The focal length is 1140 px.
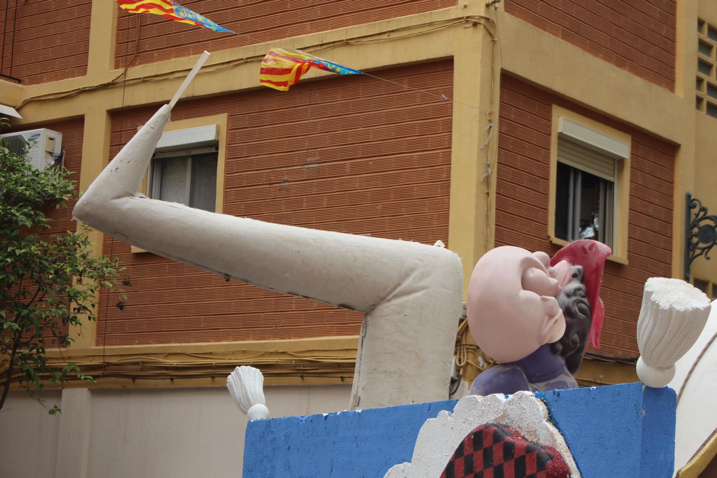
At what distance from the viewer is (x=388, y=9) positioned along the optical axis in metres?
11.1

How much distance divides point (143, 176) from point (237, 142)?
23.9ft

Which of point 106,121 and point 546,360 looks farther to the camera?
point 106,121

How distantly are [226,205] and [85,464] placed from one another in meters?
3.32

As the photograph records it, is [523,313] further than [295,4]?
No

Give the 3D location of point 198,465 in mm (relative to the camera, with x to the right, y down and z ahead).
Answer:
(-1622, 2298, 11562)

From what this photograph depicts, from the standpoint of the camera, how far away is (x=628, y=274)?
11867 mm

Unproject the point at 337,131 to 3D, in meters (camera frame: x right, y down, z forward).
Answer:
(-0.20, -1.06, 11.21)

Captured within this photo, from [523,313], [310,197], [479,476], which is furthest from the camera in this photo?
[310,197]

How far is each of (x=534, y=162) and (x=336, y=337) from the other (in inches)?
101

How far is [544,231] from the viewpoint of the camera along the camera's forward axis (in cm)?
1110

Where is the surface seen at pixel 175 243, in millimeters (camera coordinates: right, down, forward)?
(-737, 19, 4594)

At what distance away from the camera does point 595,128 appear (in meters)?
11.7

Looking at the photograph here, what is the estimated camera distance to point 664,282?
3297mm

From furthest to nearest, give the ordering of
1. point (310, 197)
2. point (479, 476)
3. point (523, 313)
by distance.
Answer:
point (310, 197) > point (523, 313) > point (479, 476)

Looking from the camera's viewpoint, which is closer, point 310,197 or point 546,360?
point 546,360

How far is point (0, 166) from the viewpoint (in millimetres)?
11469

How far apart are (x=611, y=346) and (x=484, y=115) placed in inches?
113

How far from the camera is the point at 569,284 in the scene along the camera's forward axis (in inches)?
188

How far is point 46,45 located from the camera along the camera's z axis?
13695 mm

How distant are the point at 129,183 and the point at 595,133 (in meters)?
7.91

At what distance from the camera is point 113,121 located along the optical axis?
12758mm

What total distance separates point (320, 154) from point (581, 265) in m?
6.68
